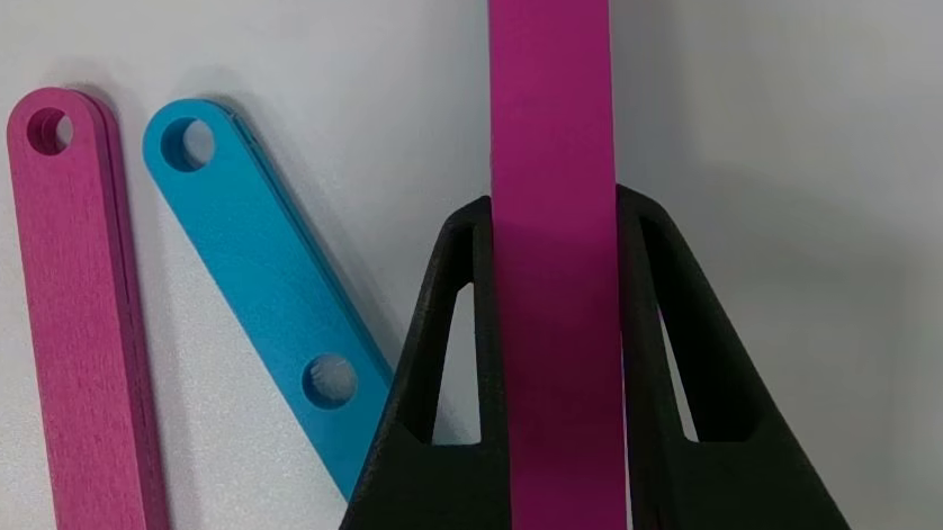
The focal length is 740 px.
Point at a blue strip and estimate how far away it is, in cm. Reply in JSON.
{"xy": [232, 205], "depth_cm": 13.5}
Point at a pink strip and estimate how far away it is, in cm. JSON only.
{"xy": [551, 104], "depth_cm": 11.9}
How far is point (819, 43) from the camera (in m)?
0.13
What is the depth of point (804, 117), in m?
0.13
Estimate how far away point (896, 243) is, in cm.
13.1
